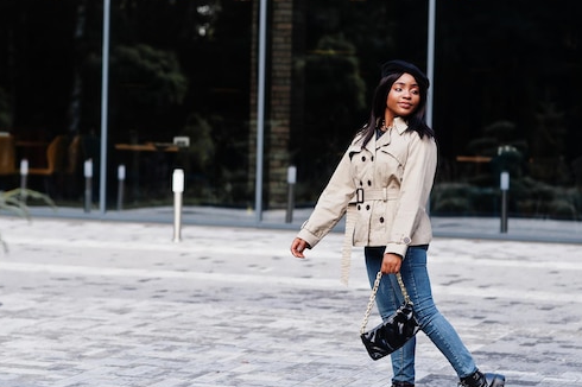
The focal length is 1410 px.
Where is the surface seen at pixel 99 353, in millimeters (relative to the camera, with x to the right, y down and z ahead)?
(-1272, 1060, 9315)

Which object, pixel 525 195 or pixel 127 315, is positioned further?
pixel 525 195

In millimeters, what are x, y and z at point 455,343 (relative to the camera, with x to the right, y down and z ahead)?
(821, 750, 7044)

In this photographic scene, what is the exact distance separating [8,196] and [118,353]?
4.95m

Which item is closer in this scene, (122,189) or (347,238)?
(347,238)

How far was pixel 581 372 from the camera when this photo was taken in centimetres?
881

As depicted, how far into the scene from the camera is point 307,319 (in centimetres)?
1101

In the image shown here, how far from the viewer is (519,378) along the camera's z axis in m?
8.58

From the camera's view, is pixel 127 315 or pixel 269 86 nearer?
pixel 127 315

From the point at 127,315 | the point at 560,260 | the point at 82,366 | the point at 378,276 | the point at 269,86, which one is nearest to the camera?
the point at 378,276

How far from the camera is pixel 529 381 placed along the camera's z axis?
8453mm

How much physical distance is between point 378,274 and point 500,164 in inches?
466

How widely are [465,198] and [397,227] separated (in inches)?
478

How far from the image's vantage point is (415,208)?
6.90 metres

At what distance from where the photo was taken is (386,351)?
697 centimetres

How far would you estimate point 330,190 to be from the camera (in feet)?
23.7

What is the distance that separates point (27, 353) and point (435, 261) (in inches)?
288

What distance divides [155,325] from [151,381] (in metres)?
2.27

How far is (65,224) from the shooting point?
65.4 ft

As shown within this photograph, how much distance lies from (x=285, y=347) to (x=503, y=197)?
9371 millimetres

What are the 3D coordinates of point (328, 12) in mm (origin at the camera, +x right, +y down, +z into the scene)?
(511, -2474, 19262)

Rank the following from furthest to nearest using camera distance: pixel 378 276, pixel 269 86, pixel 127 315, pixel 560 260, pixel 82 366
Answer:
pixel 269 86 > pixel 560 260 > pixel 127 315 > pixel 82 366 > pixel 378 276

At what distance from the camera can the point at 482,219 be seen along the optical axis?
18864 millimetres
